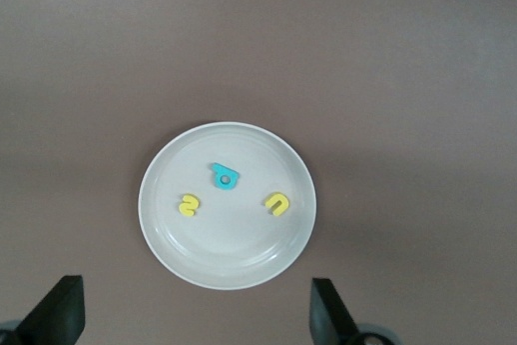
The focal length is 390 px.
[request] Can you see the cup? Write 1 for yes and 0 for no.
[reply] 0
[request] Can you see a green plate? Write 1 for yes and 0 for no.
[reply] 0
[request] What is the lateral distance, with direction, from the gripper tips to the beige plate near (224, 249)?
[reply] 0.4 inches right
